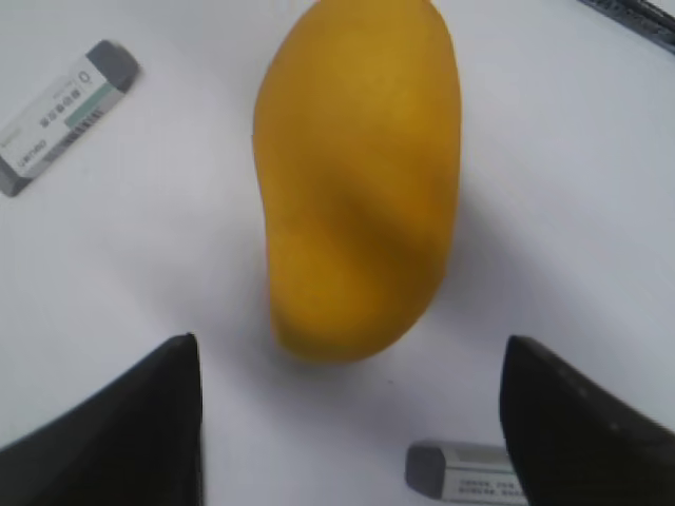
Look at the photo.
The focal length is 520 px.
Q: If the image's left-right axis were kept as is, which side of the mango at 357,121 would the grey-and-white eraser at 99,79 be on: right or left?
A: Left
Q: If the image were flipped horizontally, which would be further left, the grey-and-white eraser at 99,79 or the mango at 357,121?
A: The mango
